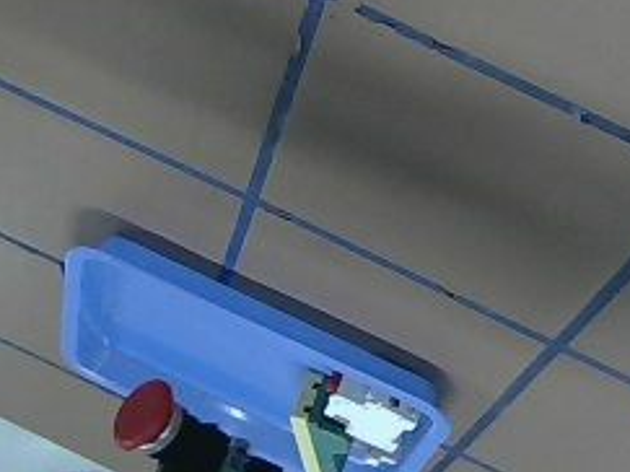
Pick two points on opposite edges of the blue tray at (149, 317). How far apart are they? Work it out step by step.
True size: about 33.3 cm
Opposite edges: (65, 286), (427, 460)
Size in pixels = sqrt((427 - 65)^2 + (460 - 286)^2) = 402 px
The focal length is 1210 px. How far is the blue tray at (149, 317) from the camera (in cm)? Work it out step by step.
Distance from the camera = focal length * true size / size in pixels = 1210 * 33.3 / 402 = 100.2 cm
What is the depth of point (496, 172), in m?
0.724
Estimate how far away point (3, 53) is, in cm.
82.5
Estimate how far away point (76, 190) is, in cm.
93.3
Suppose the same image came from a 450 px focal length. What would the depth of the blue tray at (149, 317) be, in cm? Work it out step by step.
Distance from the camera = focal length * true size / size in pixels = 450 * 33.3 / 402 = 37.3 cm
